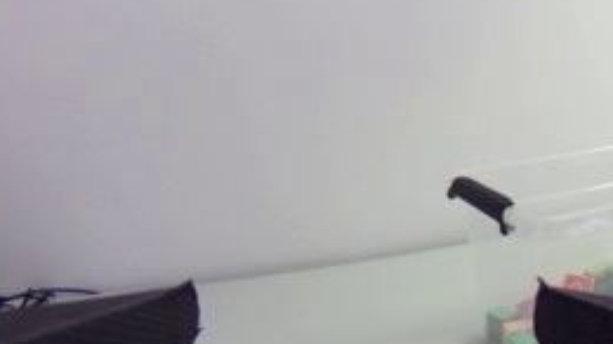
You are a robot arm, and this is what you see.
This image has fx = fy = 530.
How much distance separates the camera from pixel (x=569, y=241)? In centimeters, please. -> 34.6
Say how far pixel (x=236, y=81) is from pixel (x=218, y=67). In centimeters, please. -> 3.4
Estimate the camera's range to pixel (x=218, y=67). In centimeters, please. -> 74.7
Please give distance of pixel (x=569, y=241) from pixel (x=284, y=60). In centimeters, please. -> 50.5
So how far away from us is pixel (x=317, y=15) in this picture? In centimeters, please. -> 73.9
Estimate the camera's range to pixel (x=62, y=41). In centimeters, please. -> 72.6
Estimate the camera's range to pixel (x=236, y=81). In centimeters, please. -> 75.3
